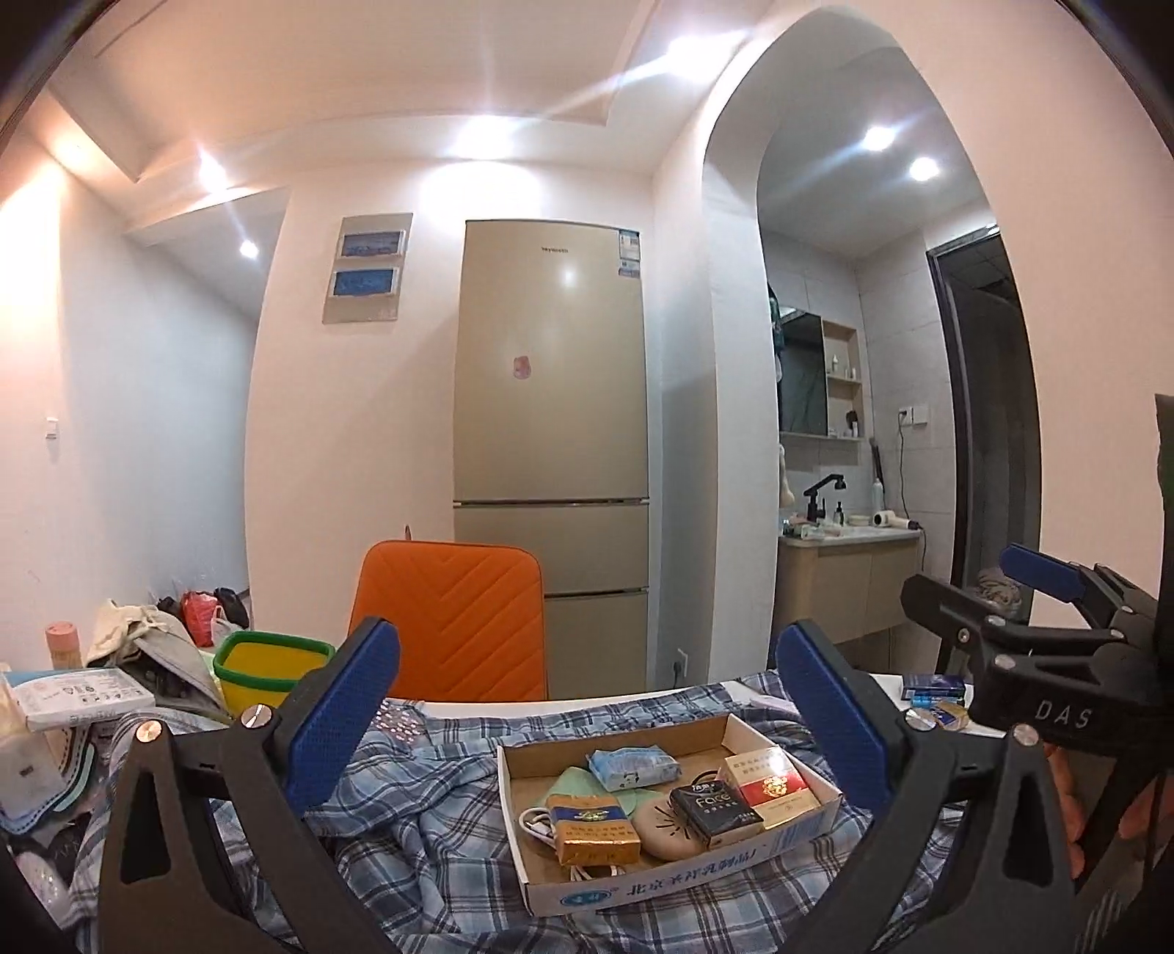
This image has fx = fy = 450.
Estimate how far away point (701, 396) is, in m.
1.463
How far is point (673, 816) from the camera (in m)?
0.282
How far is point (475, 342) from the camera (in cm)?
112.2
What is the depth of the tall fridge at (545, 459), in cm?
119.4
